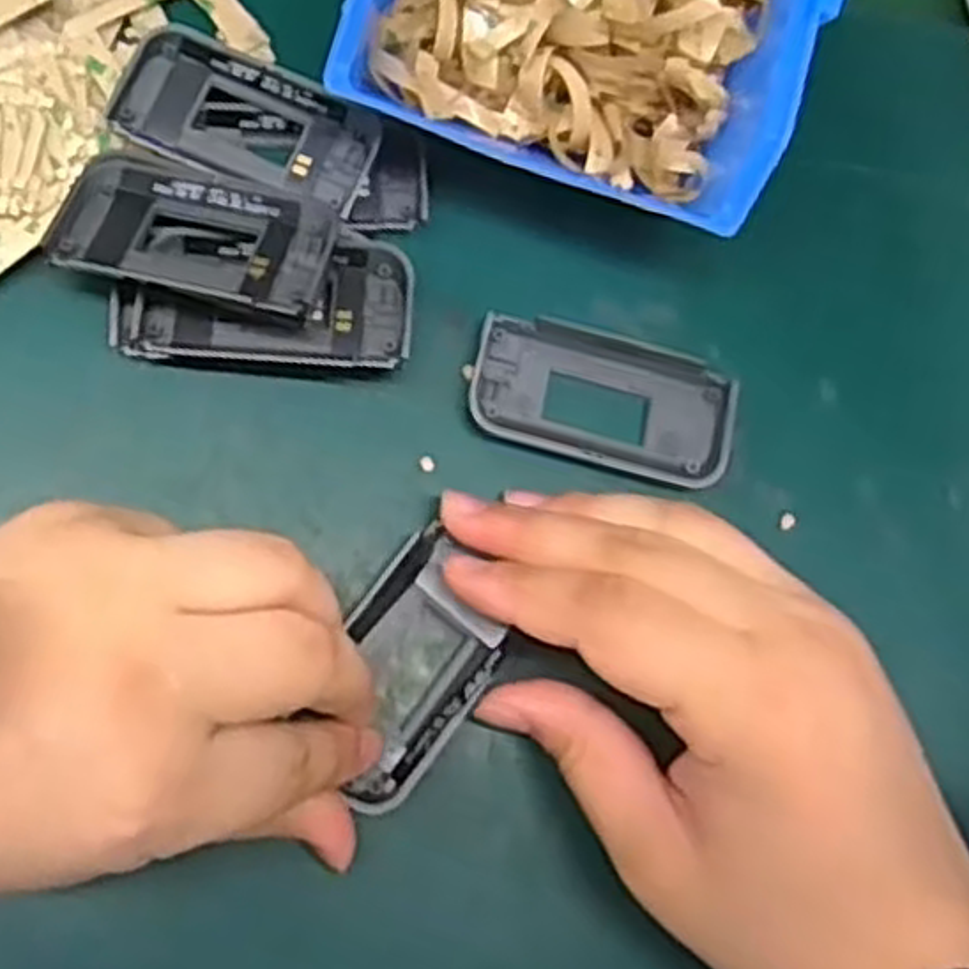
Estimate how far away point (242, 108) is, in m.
0.332
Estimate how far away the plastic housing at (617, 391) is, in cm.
33.6
